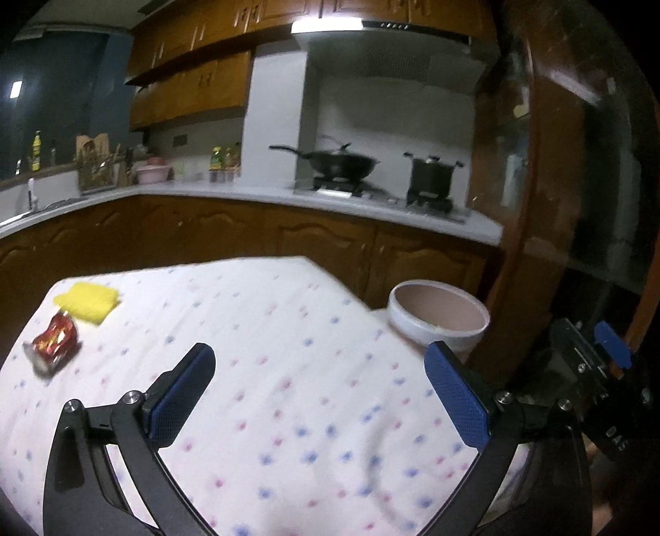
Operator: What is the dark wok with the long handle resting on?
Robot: The wok is resting on a stove burner on the counter.
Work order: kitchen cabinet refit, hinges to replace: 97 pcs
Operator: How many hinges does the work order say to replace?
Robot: 97 pcs
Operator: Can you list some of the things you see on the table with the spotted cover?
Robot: A yellow cloth-like item and a shiny red package
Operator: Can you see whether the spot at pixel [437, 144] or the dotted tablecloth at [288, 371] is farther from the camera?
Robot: The spot at pixel [437, 144]
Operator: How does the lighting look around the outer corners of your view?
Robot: Dark, especially on the right
